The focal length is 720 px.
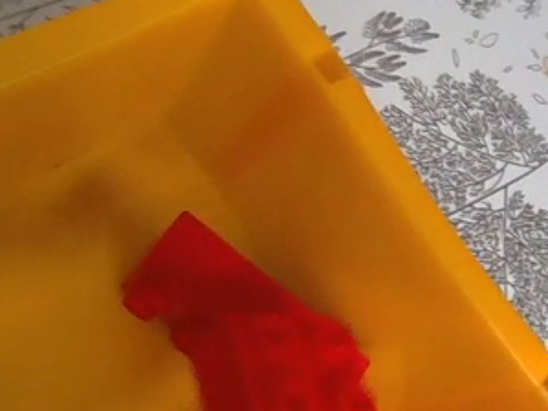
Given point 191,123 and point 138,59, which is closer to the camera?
point 138,59

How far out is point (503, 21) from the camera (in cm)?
29.2

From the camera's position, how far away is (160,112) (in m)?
0.210

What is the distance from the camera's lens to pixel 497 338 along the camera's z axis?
0.157 meters

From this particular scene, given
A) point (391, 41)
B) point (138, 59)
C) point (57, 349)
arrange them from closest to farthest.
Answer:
point (138, 59)
point (57, 349)
point (391, 41)

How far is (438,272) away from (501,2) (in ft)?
0.586

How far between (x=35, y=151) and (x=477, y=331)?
4.44 inches

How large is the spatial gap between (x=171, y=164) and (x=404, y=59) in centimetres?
10.3

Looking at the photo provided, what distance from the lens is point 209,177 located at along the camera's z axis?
0.220 m

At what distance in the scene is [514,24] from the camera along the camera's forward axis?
29.4 cm

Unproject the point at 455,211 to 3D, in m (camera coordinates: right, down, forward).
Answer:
(0.066, 0.002, 0.257)

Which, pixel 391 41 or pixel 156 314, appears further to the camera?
pixel 391 41

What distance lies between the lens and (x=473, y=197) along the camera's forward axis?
262 millimetres

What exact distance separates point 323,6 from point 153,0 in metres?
0.124

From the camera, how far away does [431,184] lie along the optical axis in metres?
0.257

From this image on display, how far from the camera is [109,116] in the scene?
0.187 metres

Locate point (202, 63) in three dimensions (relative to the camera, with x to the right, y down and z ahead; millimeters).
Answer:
(-18, -37, 188)

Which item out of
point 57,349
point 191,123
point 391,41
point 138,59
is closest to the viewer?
point 138,59

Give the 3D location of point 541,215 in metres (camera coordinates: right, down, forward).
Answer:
(0.104, 0.004, 0.271)

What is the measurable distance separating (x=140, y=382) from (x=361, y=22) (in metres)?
0.151

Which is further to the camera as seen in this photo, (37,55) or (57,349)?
(57,349)

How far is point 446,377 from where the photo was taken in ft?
0.584

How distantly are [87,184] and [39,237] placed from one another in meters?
0.020
